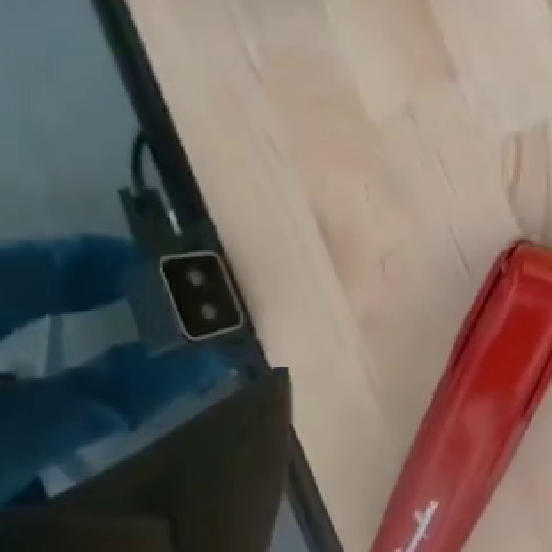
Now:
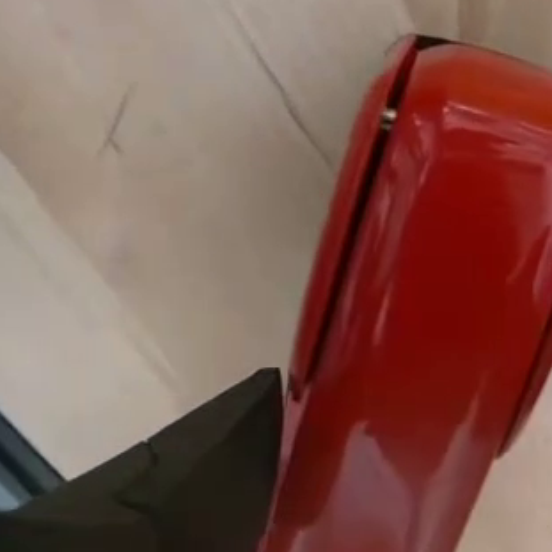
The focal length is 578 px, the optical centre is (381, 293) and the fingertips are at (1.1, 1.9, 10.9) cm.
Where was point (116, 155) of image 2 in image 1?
[381, 271]
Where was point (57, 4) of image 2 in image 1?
[375, 205]
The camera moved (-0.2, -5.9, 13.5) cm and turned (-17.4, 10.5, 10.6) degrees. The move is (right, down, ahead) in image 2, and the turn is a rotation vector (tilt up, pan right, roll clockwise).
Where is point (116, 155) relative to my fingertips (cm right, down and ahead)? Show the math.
Match in image 1: (381, 271)
Lens distortion: small
With the camera's turn undone = (381, 271) rotated by (17.4, -10.5, -10.6) degrees = (249, 97)
Disparity in x = 249 − 116 = 133 px
Pixels from centre = 249 − 381 = -132 px
Depth = (focal length × move right − pixels from centre × move ahead) / disparity = (578 × (-0.2) − (-132) × 13.5) / 133 = (-115.6 − (-1782)) / 133 = 1666.4 / 133 = 12.5 cm
Right of the camera = (x − centre x) × depth / focal length = (116 − 381) × 12.5 / 578 = -5.7 cm
Down from the camera = (y − centre y) × depth / focal length = (155 − 293) × 12.5 / 578 = -3.0 cm
From the fingertips = (right, down, depth) − fingertips = (-5.7, -3.0, 12.5) − (1.1, 1.9, 10.9) = (-6.8, -4.9, 1.6) cm
Is that point where the fingertips would close? no
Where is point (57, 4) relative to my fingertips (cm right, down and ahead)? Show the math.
Match in image 1: (375, 205)
Lens distortion: small
With the camera's turn undone = (375, 205) rotated by (17.4, -10.5, -10.6) degrees = (225, 20)
Disparity in x = 225 − 57 = 168 px
Pixels from centre = 225 − 381 = -156 px
Depth = (focal length × move right − pixels from centre × move ahead) / disparity = (578 × (-0.2) − (-156) × 13.5) / 168 = (-115.6 − (-2106)) / 168 = 1990.4 / 168 = 11.8 cm
Right of the camera = (x − centre x) × depth / focal length = (57 − 381) × 11.8 / 578 = -6.6 cm
Down from the camera = (y − centre y) × depth / focal length = (4 − 293) × 11.8 / 578 = -5.9 cm
From the fingertips = (right, down, depth) − fingertips = (-6.6, -5.9, 11.8) − (1.1, 1.9, 10.9) = (-7.7, -7.8, 0.9) cm
Is that point where the fingertips would close? no
